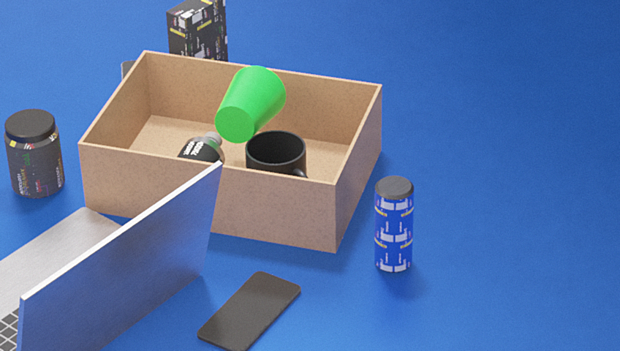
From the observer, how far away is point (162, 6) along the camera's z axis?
278.5 centimetres

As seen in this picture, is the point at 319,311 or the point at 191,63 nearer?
the point at 319,311

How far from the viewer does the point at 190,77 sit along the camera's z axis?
2.44 meters

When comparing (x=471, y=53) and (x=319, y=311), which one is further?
(x=471, y=53)

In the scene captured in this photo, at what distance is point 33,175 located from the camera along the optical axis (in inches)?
90.55

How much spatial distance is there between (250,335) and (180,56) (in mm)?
541

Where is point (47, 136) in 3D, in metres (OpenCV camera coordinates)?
(-0.380, -0.057, 2.280)

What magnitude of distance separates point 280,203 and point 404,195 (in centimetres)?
19.1

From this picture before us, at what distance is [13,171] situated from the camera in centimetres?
231.0

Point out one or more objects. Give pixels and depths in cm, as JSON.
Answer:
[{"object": "phone", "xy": [248, 312], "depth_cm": 210.7}, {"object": "can", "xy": [393, 224], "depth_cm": 212.6}]

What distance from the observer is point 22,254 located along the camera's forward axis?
7.243ft

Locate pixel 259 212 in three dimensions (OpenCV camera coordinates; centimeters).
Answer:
(-7.2, 5.2, 221.5)

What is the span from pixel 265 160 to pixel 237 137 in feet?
0.24

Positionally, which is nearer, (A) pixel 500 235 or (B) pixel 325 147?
(A) pixel 500 235

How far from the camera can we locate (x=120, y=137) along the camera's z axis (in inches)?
93.83

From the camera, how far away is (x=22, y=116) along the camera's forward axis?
2.30 metres

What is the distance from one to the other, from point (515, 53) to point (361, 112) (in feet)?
1.26

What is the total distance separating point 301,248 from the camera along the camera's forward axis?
87.74 inches
